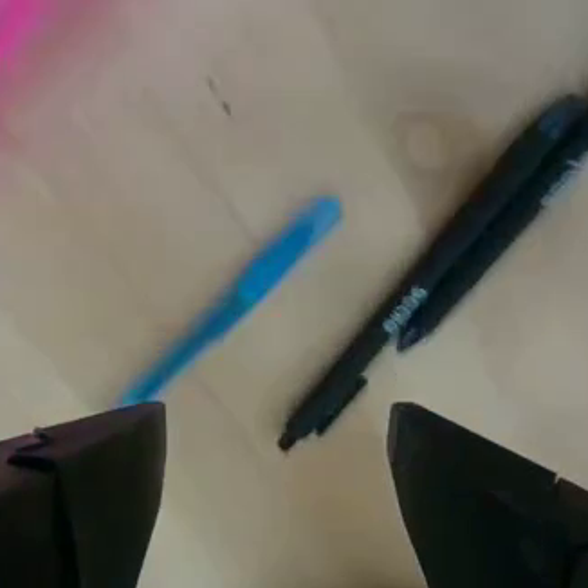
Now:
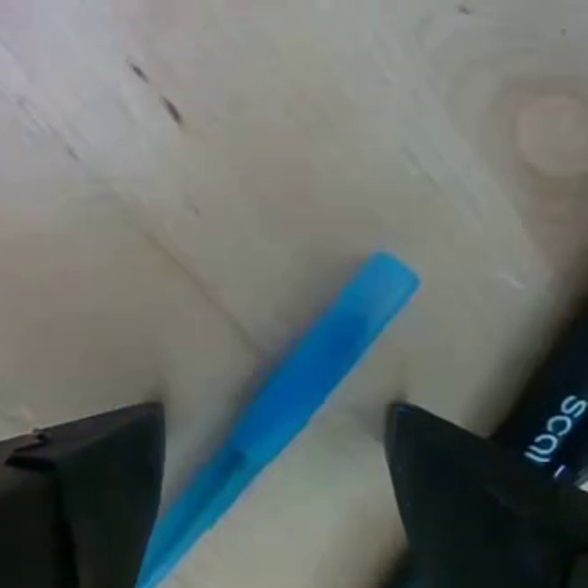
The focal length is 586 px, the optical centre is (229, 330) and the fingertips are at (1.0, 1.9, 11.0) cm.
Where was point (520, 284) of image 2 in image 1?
[401, 222]
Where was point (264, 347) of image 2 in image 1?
[258, 237]
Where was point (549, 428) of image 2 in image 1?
[403, 302]
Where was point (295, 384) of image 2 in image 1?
[271, 260]
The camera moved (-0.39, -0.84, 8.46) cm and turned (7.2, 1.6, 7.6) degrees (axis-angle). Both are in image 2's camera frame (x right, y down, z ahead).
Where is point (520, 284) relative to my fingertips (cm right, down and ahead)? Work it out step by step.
Same point in image 1: (401, 222)
Lens distortion: small
Corrected for the turn = (401, 222) rotated by (-7.2, -1.6, -7.6) degrees = (370, 277)
Shift in x = 370 - 520 = -150 px
Pixels from centre = 370 - 229 = 141 px
Depth = (focal length × move right - pixels from centre × move ahead) / shift = (586 × (-0.39) - 141 × 8.46) / (-150) = (-228.54 - 1192.86) / (-150) = -1421.4 / (-150) = 9.5 cm
Right of the camera = (x - centre x) × depth / focal length = (520 - 229) × 9.5 / 586 = 4.7 cm
Down from the camera = (y - centre y) × depth / focal length = (284 - 330) × 9.5 / 586 = -0.7 cm
From the fingertips = (right, down, depth) - fingertips = (4.7, -0.7, 9.5) - (1.0, 1.9, 11.0) = (3.7, -2.6, -1.5) cm
Would closing now pinch that exact spot? no
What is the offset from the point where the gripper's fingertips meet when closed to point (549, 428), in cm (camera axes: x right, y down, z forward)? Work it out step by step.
Same point in image 1: (403, 302)
Lens distortion: small
Corrected for the turn = (403, 302) rotated by (-7.2, -1.6, -7.6) degrees = (385, 354)
Shift in x = 385 - 549 = -164 px
Pixels from centre = 385 - 229 = 156 px
Depth = (focal length × move right - pixels from centre × move ahead) / shift = (586 × (-0.39) - 156 × 8.46) / (-164) = (-228.54 - 1319.76) / (-164) = -1548.3 / (-164) = 9.4 cm
Right of the camera = (x - centre x) × depth / focal length = (549 - 229) × 9.4 / 586 = 5.1 cm
Down from the camera = (y - centre y) × depth / focal length = (428 - 330) × 9.4 / 586 = 1.6 cm
From the fingertips = (right, down, depth) - fingertips = (5.1, 1.6, 9.4) - (1.0, 1.9, 11.0) = (4.1, -0.3, -1.6) cm
Would closing now pinch that exact spot? maybe
